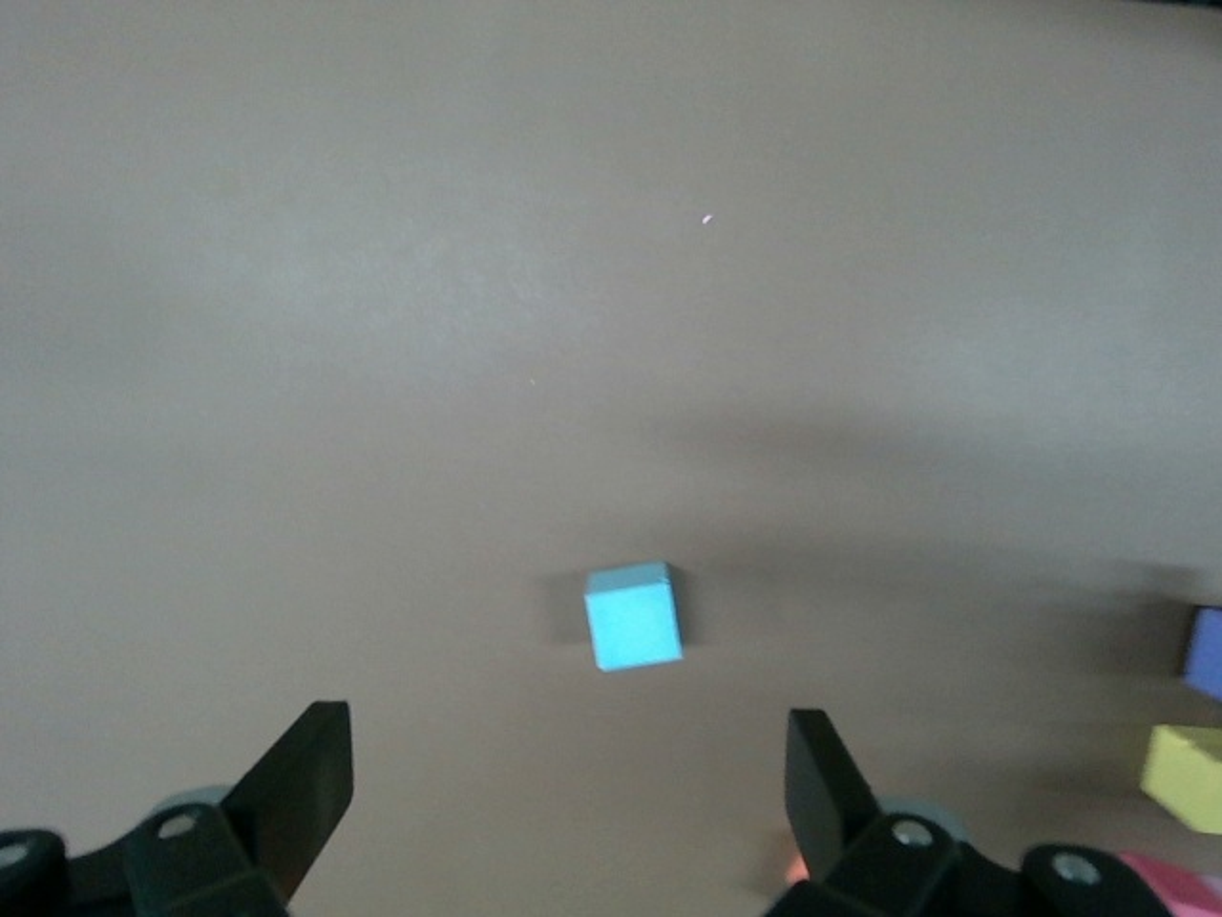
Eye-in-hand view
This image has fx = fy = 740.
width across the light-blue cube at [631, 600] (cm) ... 6.4
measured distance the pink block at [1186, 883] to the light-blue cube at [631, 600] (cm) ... 52.5
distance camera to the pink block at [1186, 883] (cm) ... 60.9
